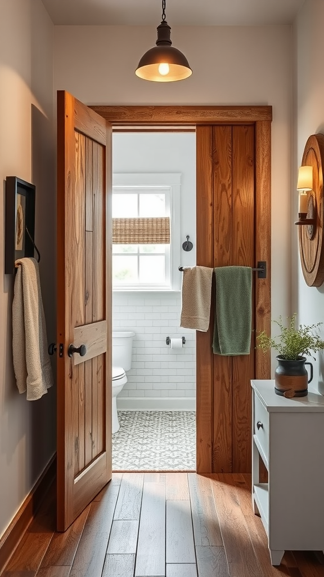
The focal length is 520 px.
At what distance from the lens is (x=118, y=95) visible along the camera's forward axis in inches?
124

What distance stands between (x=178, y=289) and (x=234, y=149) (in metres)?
1.62

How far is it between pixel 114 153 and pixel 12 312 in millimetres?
2512

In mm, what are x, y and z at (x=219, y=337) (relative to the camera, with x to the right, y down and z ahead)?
(345, 294, 3162)

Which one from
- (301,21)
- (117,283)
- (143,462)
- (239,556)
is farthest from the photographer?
(117,283)

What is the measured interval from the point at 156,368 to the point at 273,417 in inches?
97.1

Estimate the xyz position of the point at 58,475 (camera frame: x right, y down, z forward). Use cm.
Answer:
(-49, 90, 251)

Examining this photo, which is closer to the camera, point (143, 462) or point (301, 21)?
point (301, 21)

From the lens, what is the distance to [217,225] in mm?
3209

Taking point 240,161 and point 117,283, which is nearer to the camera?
point 240,161

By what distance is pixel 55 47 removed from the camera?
3.16 metres

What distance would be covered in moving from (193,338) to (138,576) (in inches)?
103

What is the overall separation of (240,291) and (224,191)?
2.05 ft

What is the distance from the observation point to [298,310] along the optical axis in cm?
306

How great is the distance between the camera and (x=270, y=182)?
315cm

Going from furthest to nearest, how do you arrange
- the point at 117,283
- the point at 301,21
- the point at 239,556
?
the point at 117,283
the point at 301,21
the point at 239,556

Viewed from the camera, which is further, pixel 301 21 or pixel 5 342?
pixel 301 21

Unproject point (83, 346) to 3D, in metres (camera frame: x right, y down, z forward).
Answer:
(-0.39, 0.29, 2.61)

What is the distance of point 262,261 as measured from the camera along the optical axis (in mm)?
3164

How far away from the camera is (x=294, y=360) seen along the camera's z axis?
91.9 inches

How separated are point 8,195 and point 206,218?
1340 mm

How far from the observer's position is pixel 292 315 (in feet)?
10.4

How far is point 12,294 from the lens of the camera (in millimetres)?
2352
